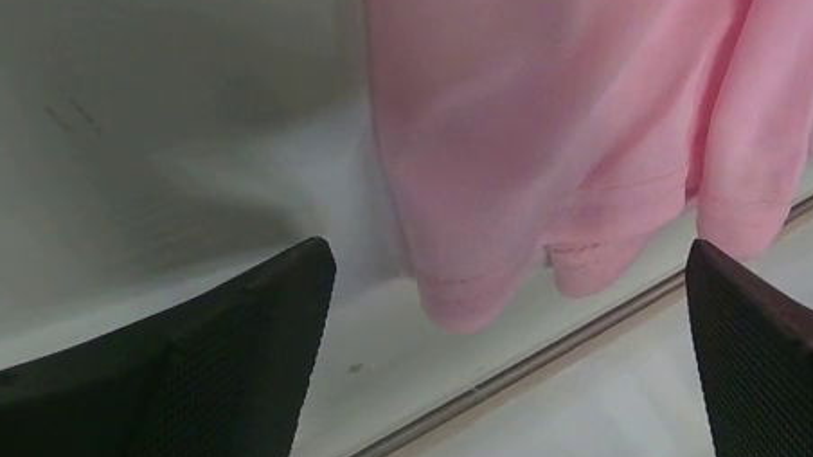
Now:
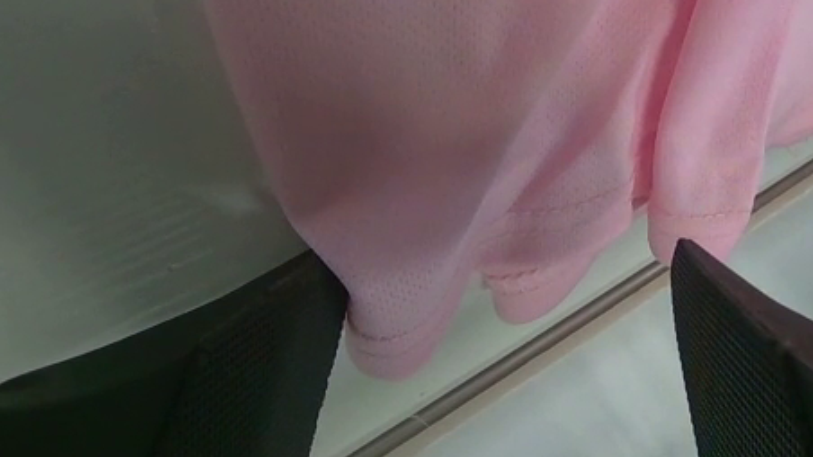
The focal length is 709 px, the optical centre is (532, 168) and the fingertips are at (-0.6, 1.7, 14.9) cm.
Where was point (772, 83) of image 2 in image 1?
out of view
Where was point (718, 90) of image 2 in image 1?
[770, 79]
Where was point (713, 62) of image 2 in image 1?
[766, 53]
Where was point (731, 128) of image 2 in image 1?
[777, 123]
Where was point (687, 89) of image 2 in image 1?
[740, 80]
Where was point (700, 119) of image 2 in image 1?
[750, 111]
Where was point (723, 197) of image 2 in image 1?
[767, 187]
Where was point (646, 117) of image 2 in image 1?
[701, 112]
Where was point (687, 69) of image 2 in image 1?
[741, 63]
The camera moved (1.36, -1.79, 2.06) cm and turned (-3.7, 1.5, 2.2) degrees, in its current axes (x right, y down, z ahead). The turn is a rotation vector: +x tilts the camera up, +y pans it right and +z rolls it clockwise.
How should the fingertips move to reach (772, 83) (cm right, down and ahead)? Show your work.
In image 1: out of view, so can't triangulate
Depth ~ 15.0 cm
Right of the camera = (x - centre x) * depth / focal length = (772 - 532) * 15.0 / 709 = 5.1 cm
Down from the camera = (y - centre y) * depth / focal length = (83 - 168) * 15.0 / 709 = -1.8 cm
Offset = (right, down, depth) - fingertips = (5.1, -1.8, 15.0) - (-0.6, 1.7, 14.9) = (5.7, -3.5, 0.1) cm
Between the fingers? no
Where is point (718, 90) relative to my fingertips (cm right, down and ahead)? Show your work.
In image 1: (770, 79)
Lens distortion: small
With the camera's turn undone = (770, 79) rotated by (3.7, -1.5, -2.2) degrees = (747, 24)
Shift in y = 24 - 90 = -66 px
Pixels from centre = 24 - 168 = -144 px
Depth = (focal length * move down - pixels from centre * move ahead) / shift = (709 * (-1.79) - (-144) * 2.06) / (-66) = (-1269.11 - (-296.64)) / (-66) = -972.47 / (-66) = 14.7 cm
Right of the camera = (x - centre x) * depth / focal length = (718 - 532) * 14.7 / 709 = 3.9 cm
Down from the camera = (y - centre y) * depth / focal length = (90 - 168) * 14.7 / 709 = -1.6 cm
Offset = (right, down, depth) - fingertips = (3.9, -1.6, 14.7) - (-0.6, 1.7, 14.9) = (4.5, -3.3, -0.2) cm
Between the fingers? no
